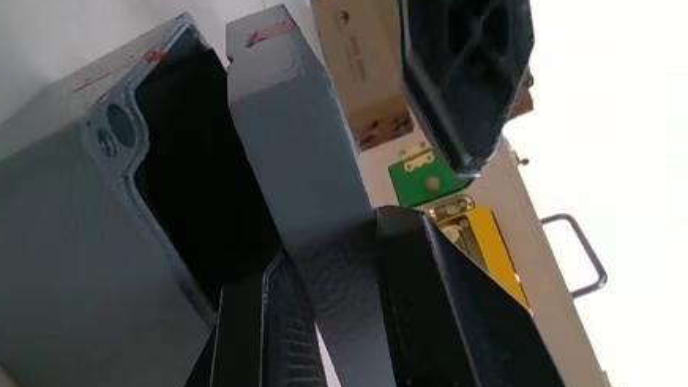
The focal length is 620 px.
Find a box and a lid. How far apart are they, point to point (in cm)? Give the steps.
Box: pixel (41, 248), depth ≈ 9.8 cm
Lid: pixel (302, 157), depth ≈ 8.7 cm
Difference across the image ≈ 4.3 cm
Depth difference = 9.8 - 8.7 = 1.1 cm
Total distance = sqrt(difference across the image^2 + depth difference^2) = sqrt(4.3^2 + 1.1^2) = 4.4 cm
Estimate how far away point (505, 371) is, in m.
0.061
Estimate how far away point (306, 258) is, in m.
0.095
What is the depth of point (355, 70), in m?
0.568
